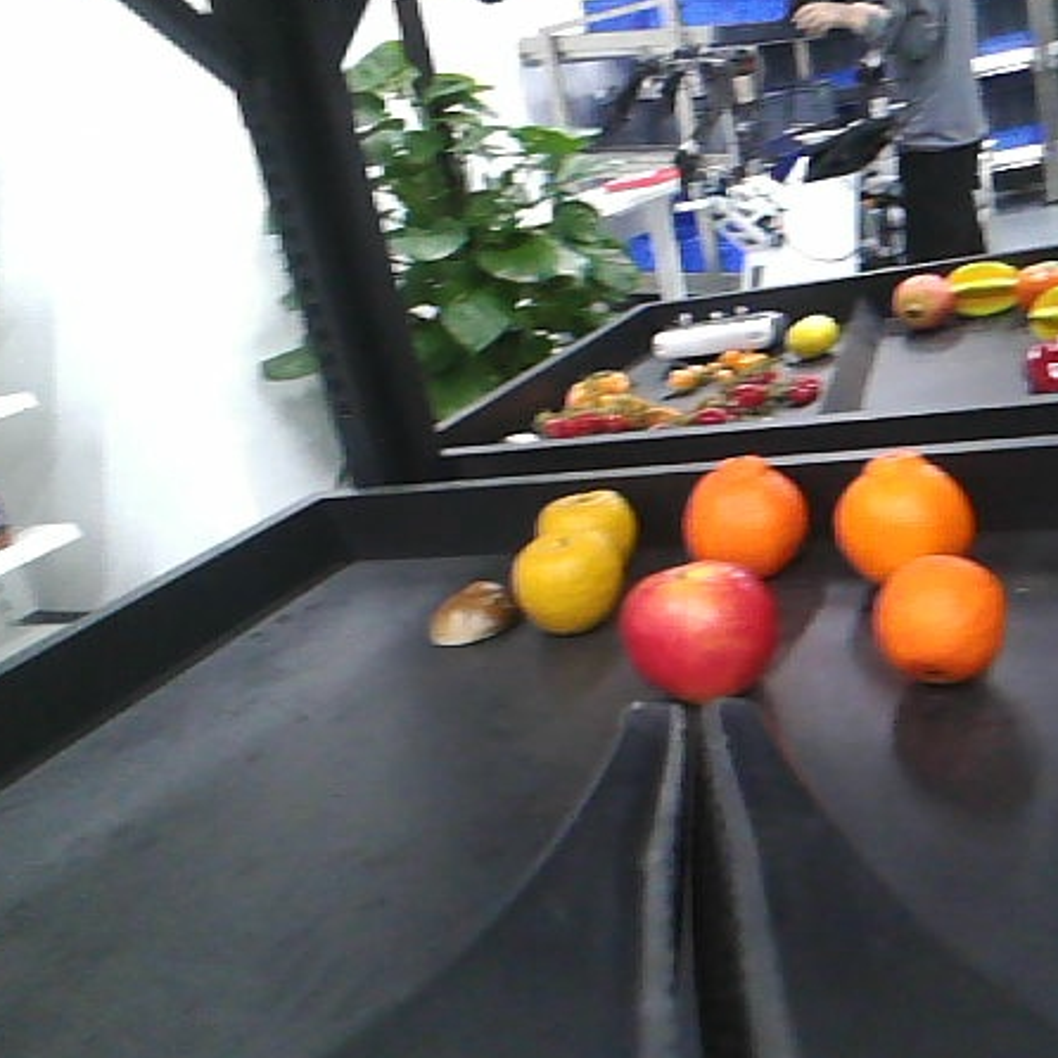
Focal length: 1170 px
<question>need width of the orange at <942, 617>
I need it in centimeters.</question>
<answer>7.5 cm</answer>
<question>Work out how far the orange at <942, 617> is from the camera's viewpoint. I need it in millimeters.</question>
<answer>678 mm</answer>
